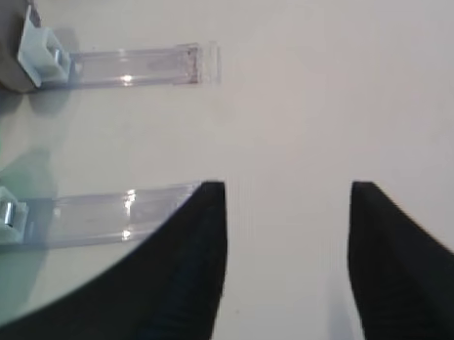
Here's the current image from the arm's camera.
In its own camera frame, must the tool tip rise or drop to point straight at the lettuce rack at (119, 214)?
(A) up (B) down
B

Give the lateral move that would center the gripper on the lettuce rack at (119, 214).
(A) 4 inches to the left (B) 4 inches to the right
A

I need the approach-axis distance from the fingertips to the lettuce rack at (119, 214).
(A) 7 inches (B) 14 inches
A

